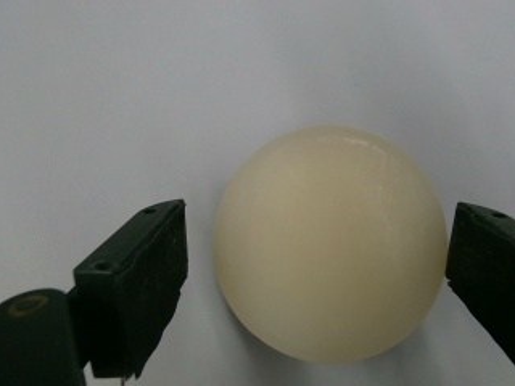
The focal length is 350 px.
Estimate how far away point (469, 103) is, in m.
0.134
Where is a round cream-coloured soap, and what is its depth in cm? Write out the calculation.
Pixel: (332, 234)
Endpoints: (330, 127), (330, 361)
Apparent span = 361 − 127 = 234 px
Actual span ≈ 6.0 cm
Distance from the camera = focal length × actual span ÷ apparent span = 350 × 6.0 ÷ 234 = 9.0 cm
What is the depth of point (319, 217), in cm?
8.9
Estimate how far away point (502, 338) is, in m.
0.076
